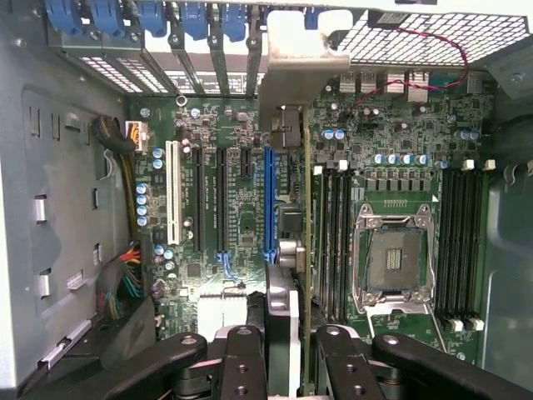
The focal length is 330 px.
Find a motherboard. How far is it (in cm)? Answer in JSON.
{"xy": [395, 160], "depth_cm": 28.9}
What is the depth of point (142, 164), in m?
0.278
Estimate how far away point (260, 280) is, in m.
0.294
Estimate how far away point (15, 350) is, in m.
0.144
